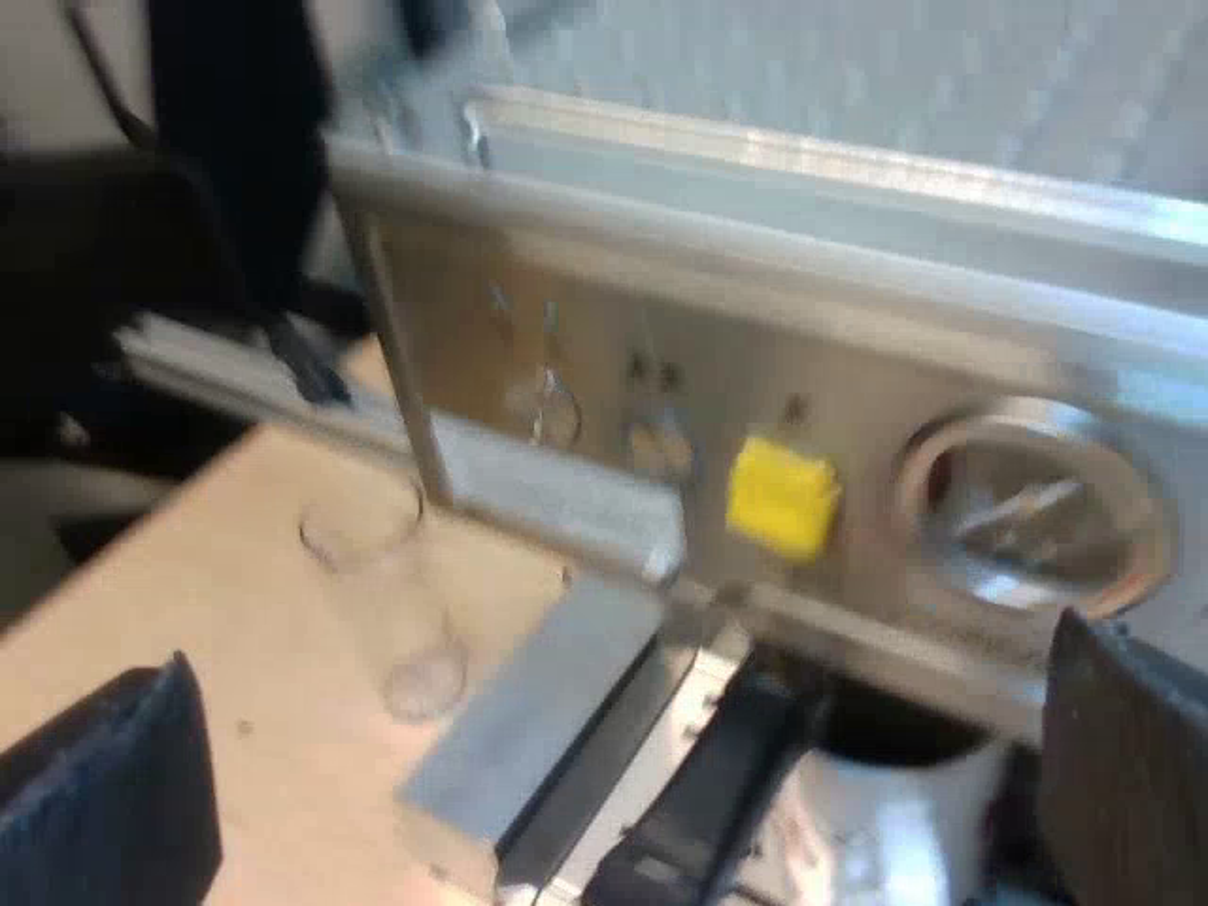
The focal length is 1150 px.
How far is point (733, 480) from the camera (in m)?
0.226
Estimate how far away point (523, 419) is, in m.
0.250
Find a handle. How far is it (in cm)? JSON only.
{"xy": [676, 857], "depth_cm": 26.5}
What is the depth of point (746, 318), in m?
0.204
